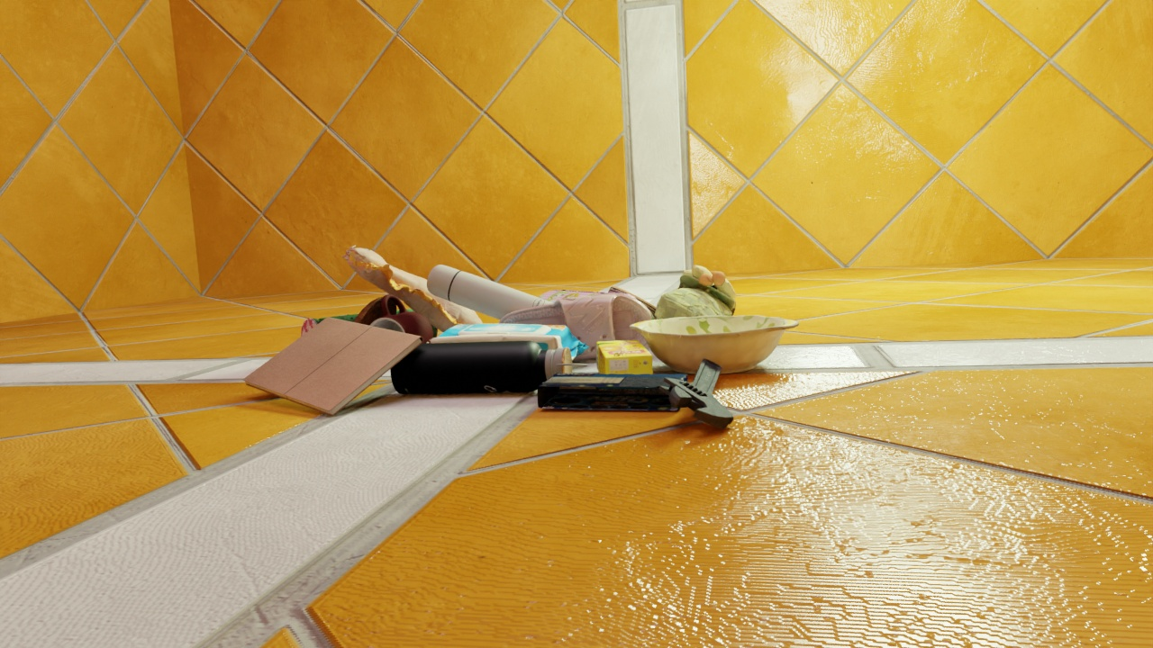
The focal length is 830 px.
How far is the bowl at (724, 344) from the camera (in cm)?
106.9
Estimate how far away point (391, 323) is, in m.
1.341
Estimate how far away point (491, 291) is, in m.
1.246
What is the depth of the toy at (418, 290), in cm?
132.9
